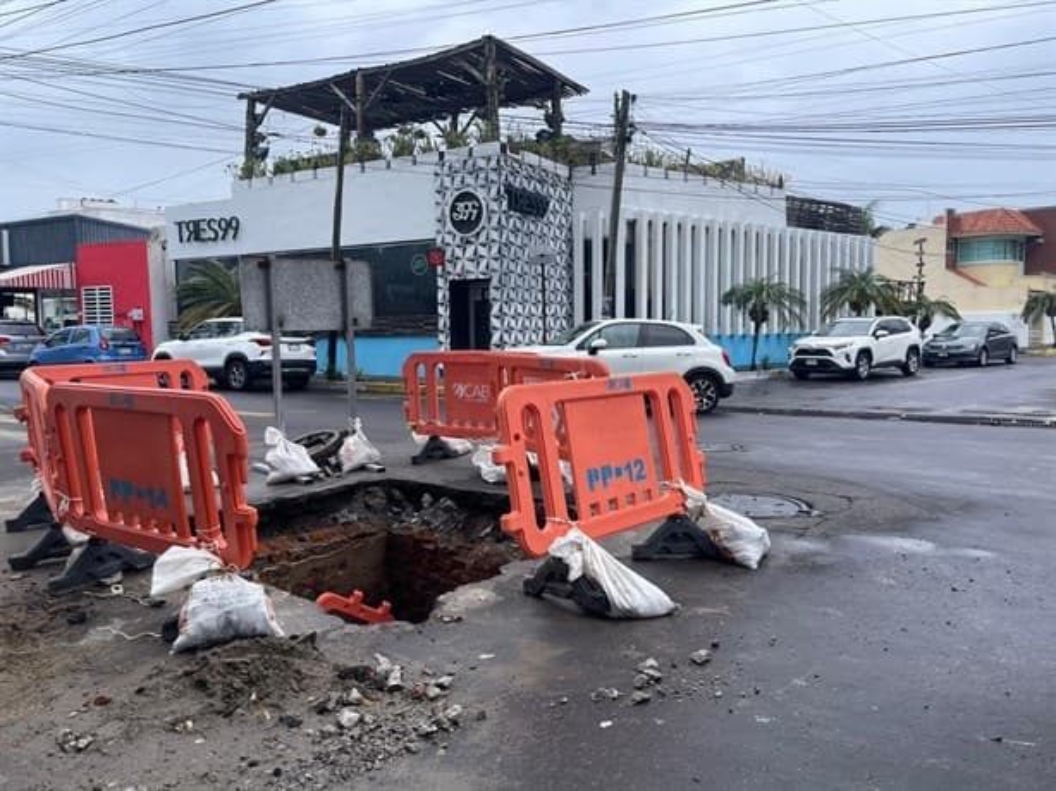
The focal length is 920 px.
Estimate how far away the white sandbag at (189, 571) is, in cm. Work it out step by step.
Opposite edges: (149, 598), (219, 557)
True size ~ 40.8 cm
Size in pixels = sqrt((219 - 149)**2 + (598 - 557)**2) = 81 px
Depth = focal length * true size / size in pixels = 920 * 40.8 / 81 = 463.4 cm
